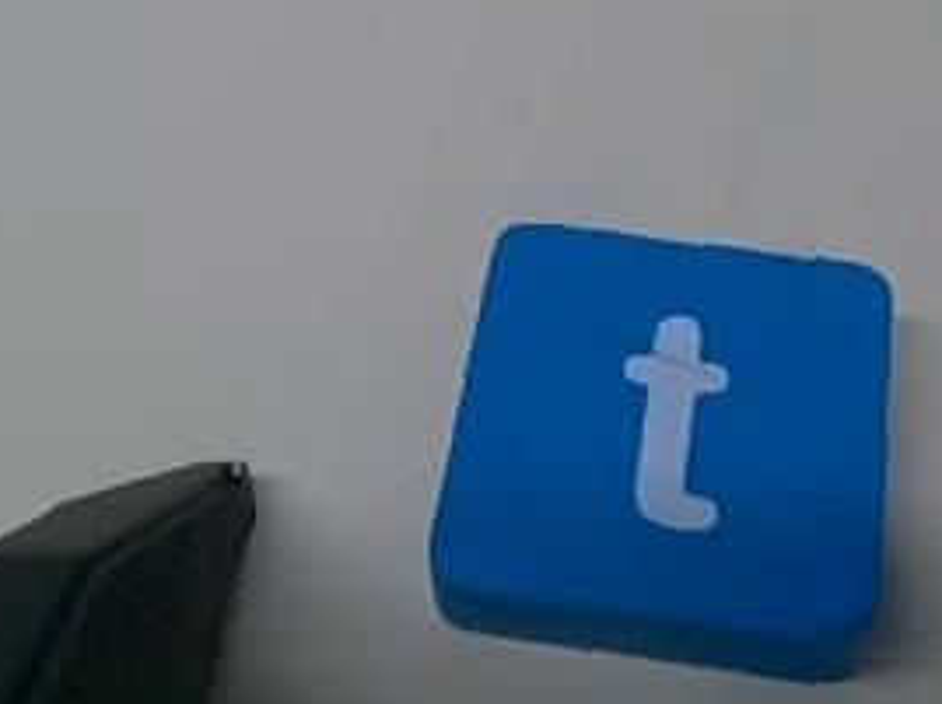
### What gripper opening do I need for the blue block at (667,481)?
1.1 inches, roughly.

